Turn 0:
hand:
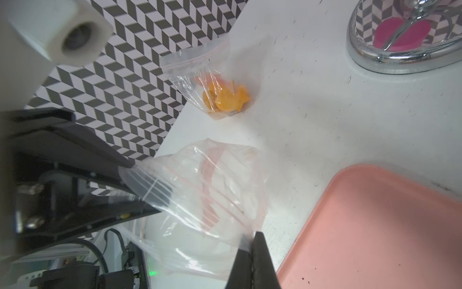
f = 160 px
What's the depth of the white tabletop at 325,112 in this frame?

223 mm

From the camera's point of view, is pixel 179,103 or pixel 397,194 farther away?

pixel 179,103

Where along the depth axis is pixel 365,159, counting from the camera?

179 mm

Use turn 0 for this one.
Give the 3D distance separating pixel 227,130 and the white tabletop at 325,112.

174 mm

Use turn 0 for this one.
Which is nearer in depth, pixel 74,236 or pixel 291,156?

pixel 74,236

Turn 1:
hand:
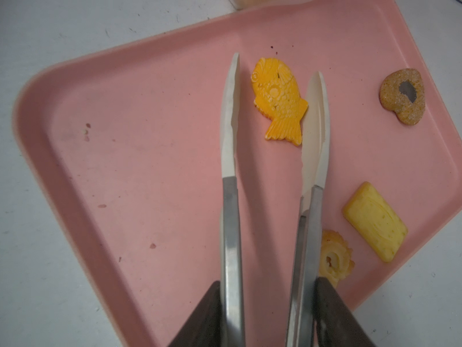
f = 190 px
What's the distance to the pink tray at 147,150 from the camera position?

140 mm

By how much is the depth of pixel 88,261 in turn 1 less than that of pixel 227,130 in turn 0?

204 mm

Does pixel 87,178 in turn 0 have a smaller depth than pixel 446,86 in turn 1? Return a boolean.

true

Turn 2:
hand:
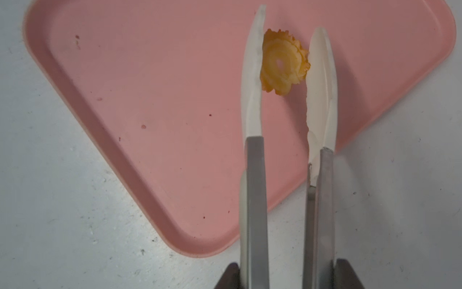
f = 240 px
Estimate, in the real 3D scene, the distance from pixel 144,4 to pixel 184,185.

145 mm

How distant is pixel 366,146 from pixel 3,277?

287 mm

